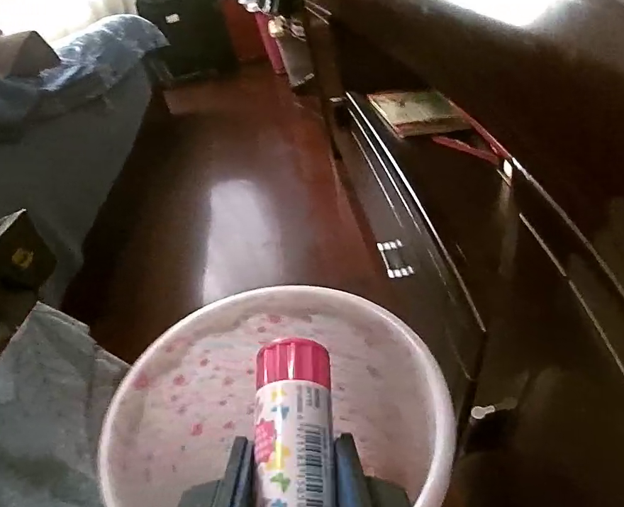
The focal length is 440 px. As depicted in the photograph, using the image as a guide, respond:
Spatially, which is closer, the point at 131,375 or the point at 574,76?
the point at 574,76

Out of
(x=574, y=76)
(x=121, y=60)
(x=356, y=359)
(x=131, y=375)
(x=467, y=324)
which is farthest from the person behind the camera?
(x=121, y=60)

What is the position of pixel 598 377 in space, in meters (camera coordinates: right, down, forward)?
(0.130, 0.049, 0.160)

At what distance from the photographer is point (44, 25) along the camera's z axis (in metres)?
2.269

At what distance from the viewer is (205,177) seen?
4.925ft

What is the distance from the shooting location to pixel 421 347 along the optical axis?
0.826 ft

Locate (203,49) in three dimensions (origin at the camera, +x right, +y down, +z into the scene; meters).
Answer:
(-0.625, -1.261, 2.383)

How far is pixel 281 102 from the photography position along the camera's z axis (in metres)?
1.931

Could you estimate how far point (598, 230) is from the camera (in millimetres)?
150

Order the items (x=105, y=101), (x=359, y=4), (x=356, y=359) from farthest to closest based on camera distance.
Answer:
(x=105, y=101)
(x=359, y=4)
(x=356, y=359)

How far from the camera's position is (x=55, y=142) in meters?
0.911

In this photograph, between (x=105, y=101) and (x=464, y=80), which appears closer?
(x=464, y=80)

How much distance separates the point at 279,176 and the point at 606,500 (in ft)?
4.372

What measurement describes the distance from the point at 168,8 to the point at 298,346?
8.802ft

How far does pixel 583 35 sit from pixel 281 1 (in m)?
1.519

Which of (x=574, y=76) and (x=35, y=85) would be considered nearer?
(x=574, y=76)

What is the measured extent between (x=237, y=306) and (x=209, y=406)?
0.097 metres

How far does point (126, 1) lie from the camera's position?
2.348 metres

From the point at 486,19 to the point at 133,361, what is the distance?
3.130ft

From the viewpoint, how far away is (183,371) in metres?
0.312

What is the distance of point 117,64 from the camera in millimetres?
1333

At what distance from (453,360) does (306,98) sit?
1694 mm

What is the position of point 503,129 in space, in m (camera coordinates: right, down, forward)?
(0.103, -0.071, 0.216)
